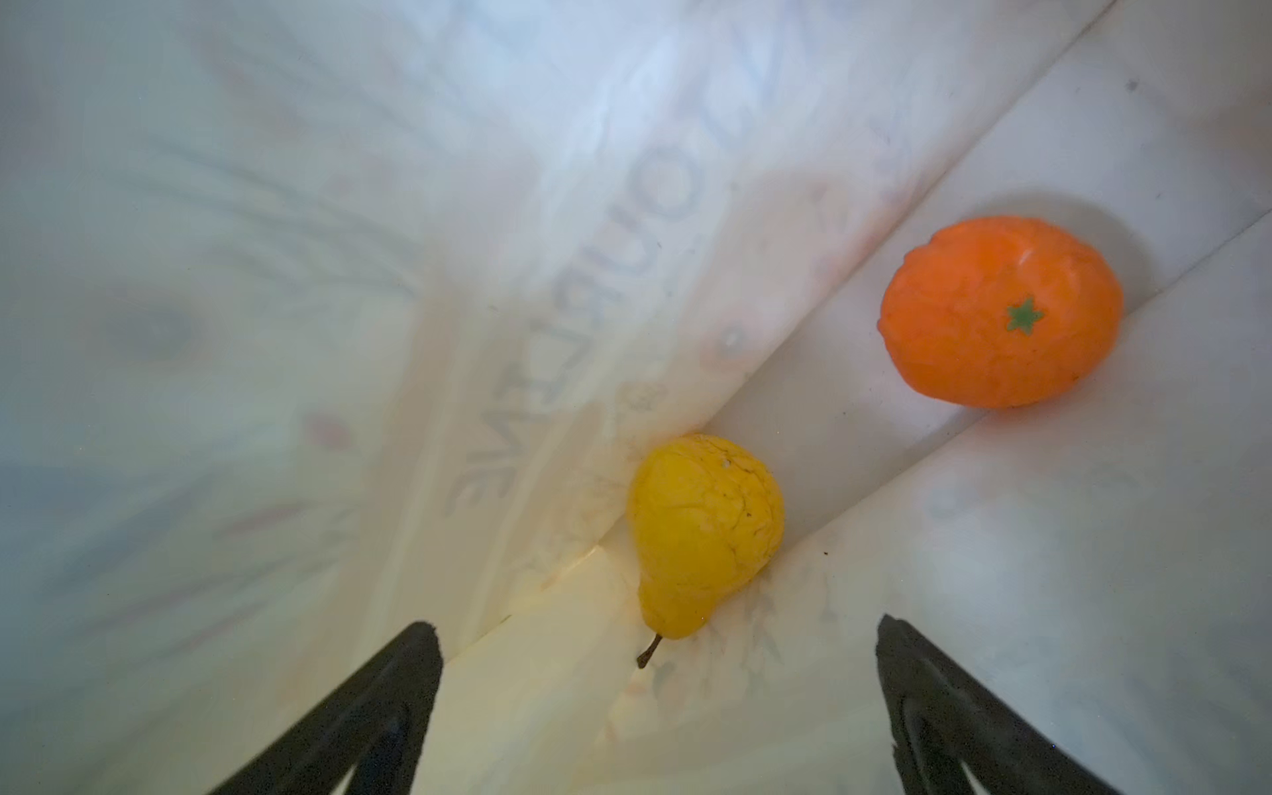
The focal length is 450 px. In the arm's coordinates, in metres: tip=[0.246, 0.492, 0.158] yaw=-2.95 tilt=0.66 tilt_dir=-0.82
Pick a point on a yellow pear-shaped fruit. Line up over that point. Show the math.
Yellow pear-shaped fruit: at (704, 498)
Spot straight below the gripper: (733, 547)
Gap right in the image ≈ -0.010 m
Gap up in the image ≈ 0.018 m
Image right, in the arm's axes = (cos(yaw), sin(yaw)) = (cos(-2.95), sin(-2.95)) = (-0.982, -0.190)
Image up, in the arm's axes = (-sin(yaw), cos(yaw)) = (0.190, -0.982)
Move = gap right × image right + gap up × image up = -0.010 × (-0.982, -0.190) + 0.018 × (0.190, -0.982) = (0.013, -0.016) m
Goal = tip + move = (0.246, 0.492) + (0.013, -0.016) = (0.259, 0.476) m
Length of the move = √(0.013² + (-0.016)²) = 0.021 m
Lined up before the move (within 0.02 m)? 0.021 ≥ 0.02, so no
